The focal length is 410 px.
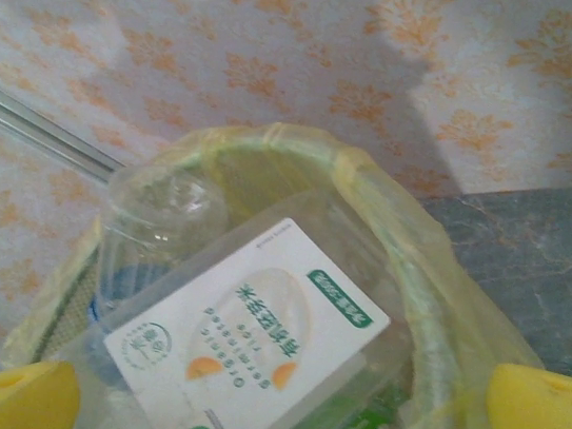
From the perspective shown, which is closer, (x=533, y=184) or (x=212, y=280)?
(x=212, y=280)

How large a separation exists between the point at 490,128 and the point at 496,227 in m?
0.107

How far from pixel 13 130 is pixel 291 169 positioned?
50.8 centimetres

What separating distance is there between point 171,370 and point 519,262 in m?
0.329

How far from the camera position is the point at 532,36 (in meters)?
0.247

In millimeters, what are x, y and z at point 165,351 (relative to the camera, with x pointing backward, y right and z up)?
(-143, -42, -48)

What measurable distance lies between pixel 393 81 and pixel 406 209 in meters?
0.221

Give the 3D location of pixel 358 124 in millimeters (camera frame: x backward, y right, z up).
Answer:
(-374, 65, 80)

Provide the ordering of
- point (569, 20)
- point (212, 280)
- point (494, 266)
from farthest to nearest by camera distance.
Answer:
point (494, 266)
point (569, 20)
point (212, 280)

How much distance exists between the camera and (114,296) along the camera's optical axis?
0.204 meters

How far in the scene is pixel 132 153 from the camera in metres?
0.578

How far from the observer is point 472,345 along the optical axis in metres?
0.091

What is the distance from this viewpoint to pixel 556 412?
71mm

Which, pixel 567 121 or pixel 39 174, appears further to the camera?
pixel 39 174

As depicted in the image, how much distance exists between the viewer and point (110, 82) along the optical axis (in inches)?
16.82

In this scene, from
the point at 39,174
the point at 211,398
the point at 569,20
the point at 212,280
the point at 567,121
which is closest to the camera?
the point at 211,398

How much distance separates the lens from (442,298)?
0.321ft

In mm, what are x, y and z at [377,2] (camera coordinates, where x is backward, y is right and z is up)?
(-257, 56, 130)

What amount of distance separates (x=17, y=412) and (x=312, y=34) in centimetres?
28.4

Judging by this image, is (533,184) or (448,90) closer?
(448,90)

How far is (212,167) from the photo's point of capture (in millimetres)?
220

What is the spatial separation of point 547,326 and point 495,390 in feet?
0.952

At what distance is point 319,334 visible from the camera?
14.7 cm
